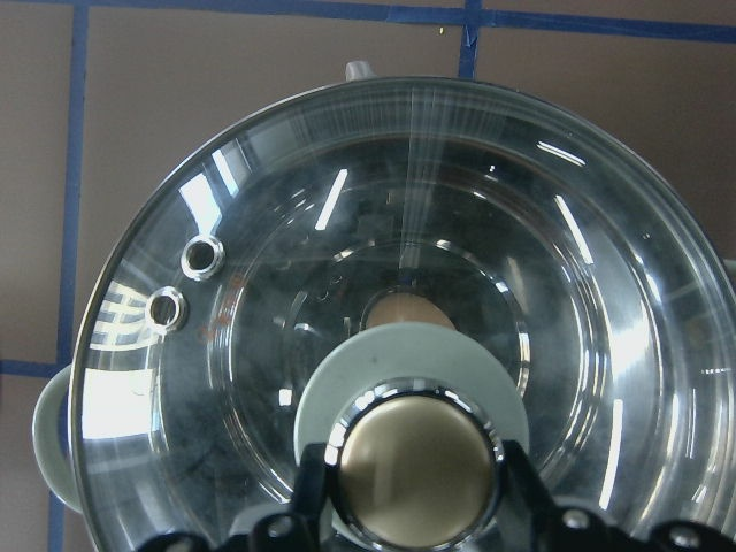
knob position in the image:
(413, 466)
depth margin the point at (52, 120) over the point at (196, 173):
13.7 centimeters.
